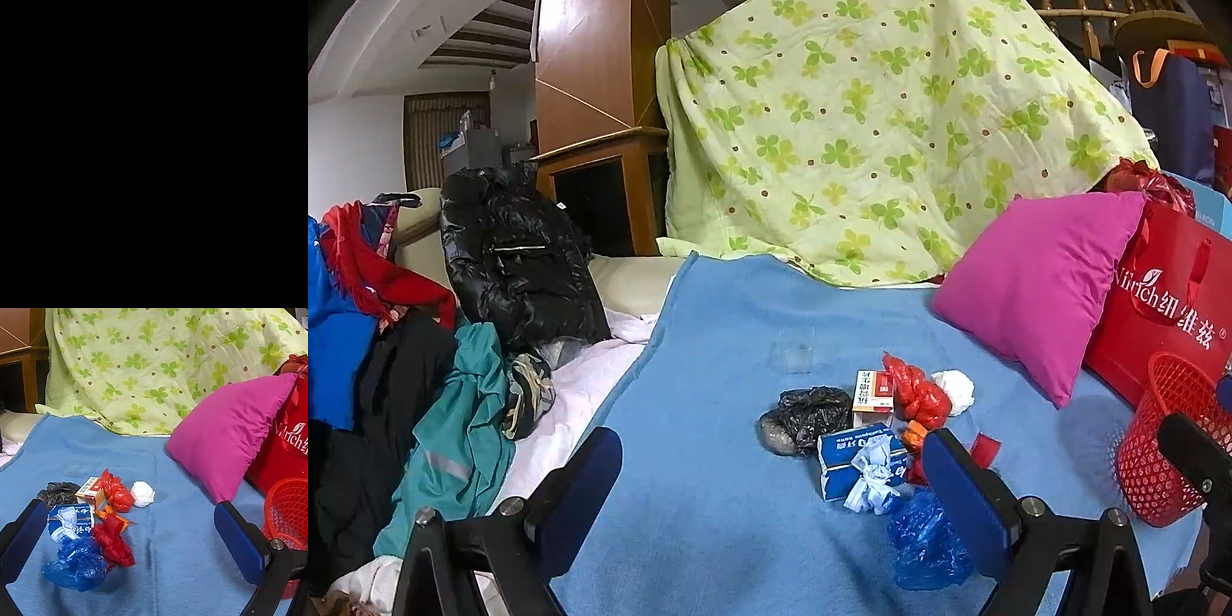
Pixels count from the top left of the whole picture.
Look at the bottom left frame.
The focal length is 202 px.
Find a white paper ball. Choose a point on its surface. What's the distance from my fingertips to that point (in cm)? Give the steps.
Where the fingertips would meet: pixel (131, 497), depth ≈ 12.9 cm
White paper ball: pixel (142, 494), depth ≈ 44.4 cm
Ahead = object depth − fingertip depth = 44.4 − 12.9 = 31.5 cm
Right of the fingertips ≈ 2.8 cm
Down from the fingertips ≈ 8.2 cm
Total distance = √(ahead² + right² + down²) = √(31.5² + 2.8² + 8.2²) = 32.7 cm
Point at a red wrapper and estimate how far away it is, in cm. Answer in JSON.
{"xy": [115, 541], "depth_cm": 31.2}
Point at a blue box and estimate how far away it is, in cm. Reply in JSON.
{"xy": [84, 527], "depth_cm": 36.6}
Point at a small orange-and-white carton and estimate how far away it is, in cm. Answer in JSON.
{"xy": [91, 491], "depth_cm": 43.9}
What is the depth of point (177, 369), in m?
1.04
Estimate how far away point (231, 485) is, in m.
0.43
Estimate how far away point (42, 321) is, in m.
1.01
